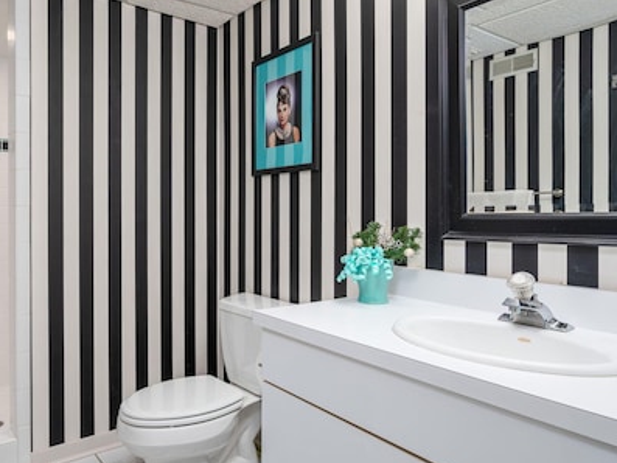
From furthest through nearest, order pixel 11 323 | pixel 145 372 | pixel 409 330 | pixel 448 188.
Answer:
pixel 145 372 > pixel 11 323 > pixel 448 188 > pixel 409 330

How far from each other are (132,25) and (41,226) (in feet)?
3.57

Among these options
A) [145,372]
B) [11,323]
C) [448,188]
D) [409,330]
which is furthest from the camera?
[145,372]

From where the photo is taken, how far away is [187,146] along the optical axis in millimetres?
2451

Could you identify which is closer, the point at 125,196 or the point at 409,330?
the point at 409,330

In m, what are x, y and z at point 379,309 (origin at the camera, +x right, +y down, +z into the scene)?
(0.21, 0.24, 1.51)

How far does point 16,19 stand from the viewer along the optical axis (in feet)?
6.07

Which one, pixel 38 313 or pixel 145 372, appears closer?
pixel 38 313

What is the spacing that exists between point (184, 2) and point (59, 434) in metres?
2.12

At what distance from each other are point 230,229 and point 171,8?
117 centimetres

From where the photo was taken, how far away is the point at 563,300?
1.31 m

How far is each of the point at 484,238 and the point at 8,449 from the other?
2.05 m

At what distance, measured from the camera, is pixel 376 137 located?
68.7 inches

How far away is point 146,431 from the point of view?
5.35ft

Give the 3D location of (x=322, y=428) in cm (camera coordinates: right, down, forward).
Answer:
(3, 49, 122)

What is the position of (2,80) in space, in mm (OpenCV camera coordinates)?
(-1929, -954, 2683)

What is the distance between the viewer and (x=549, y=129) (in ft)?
4.48

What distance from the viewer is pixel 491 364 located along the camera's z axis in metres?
0.97

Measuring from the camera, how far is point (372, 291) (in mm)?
1590

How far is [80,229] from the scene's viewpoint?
2.09m

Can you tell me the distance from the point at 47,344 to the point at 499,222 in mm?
1887

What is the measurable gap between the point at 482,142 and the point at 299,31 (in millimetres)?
1001

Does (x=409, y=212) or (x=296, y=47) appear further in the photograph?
(x=296, y=47)
